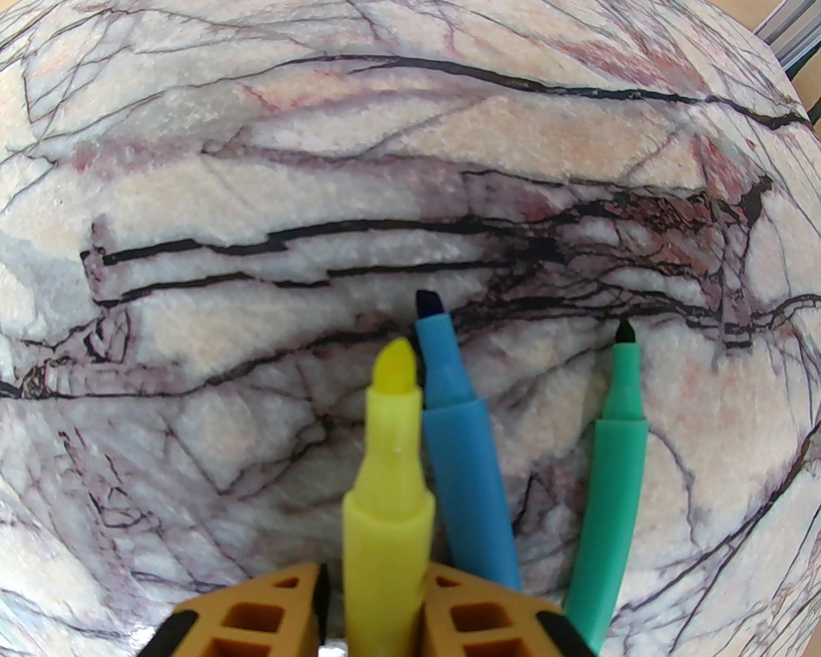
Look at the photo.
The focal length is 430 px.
If the image is rotated 180 degrees, which side of the yellow pen @ (389, 614) does the green pen @ (619, 443) end up on: right or left?
left
If the image were spun half a turn in its own plane, would the green pen @ (619, 443) lie to the left or right of the blue pen @ (457, 430)?
left
If the photo were read like a map with north at the top, which of the green pen @ (619, 443) or the yellow pen @ (389, 614) would be further north?
the green pen
